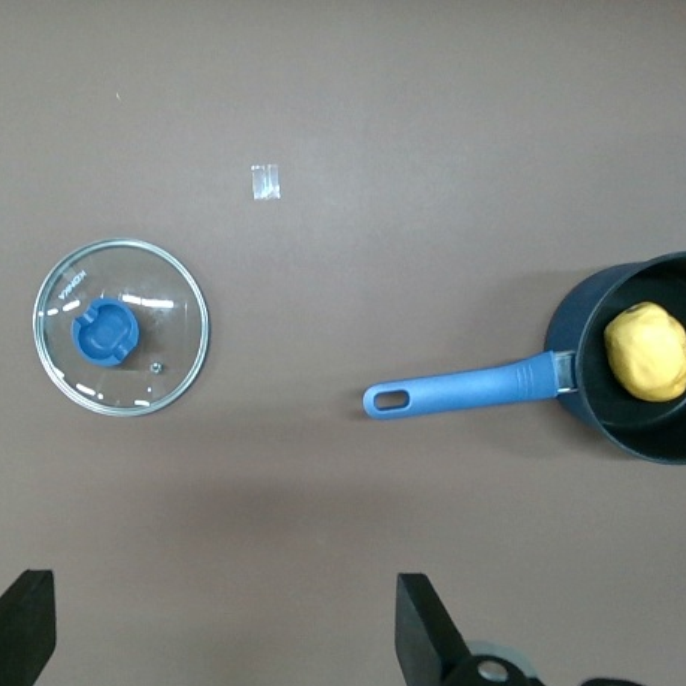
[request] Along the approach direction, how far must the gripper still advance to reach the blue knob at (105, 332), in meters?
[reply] 0.352 meters.
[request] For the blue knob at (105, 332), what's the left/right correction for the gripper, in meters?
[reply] 0.130 meters left.
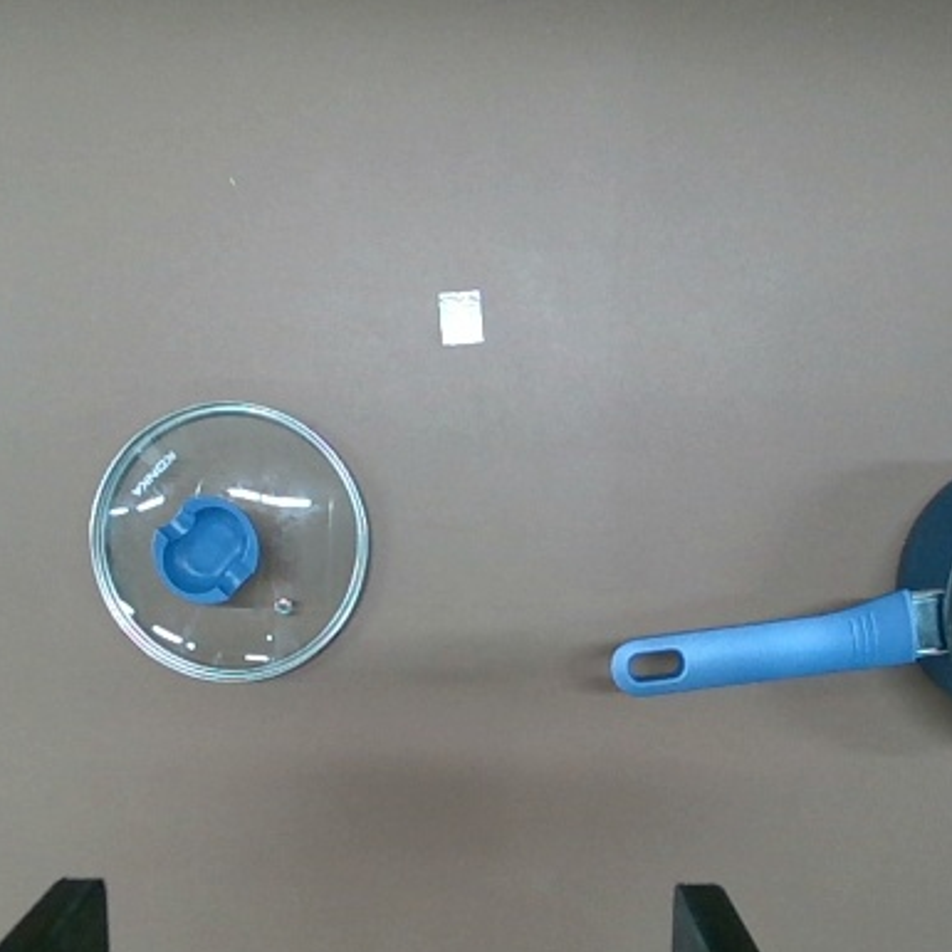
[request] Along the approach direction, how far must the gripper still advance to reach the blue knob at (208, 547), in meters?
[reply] 0.371 meters.
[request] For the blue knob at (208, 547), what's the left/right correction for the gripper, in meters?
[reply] 0.127 meters left.
